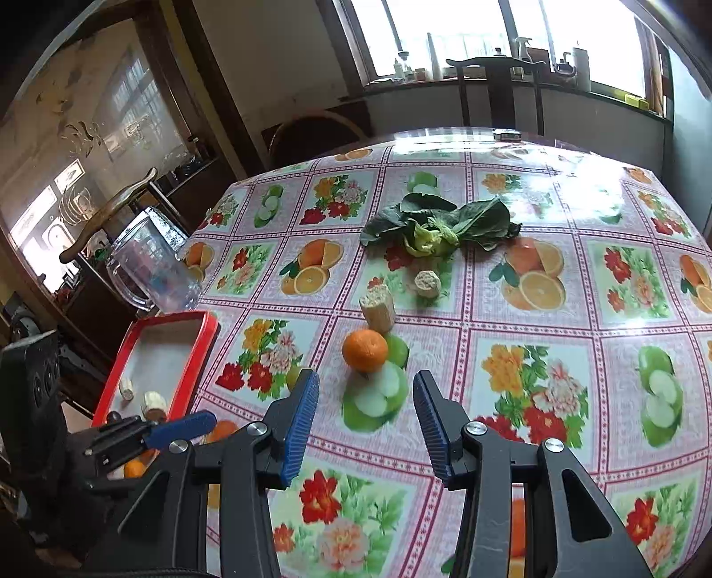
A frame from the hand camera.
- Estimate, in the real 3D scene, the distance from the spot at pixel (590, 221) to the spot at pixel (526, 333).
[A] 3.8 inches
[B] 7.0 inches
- B
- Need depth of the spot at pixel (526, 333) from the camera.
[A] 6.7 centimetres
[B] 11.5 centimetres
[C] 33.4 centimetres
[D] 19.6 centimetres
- D
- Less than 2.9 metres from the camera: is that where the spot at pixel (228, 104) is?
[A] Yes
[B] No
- A
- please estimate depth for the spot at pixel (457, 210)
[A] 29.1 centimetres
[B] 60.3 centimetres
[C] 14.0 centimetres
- A
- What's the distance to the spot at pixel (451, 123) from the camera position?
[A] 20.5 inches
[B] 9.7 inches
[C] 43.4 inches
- C
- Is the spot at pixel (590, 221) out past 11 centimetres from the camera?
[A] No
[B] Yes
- B
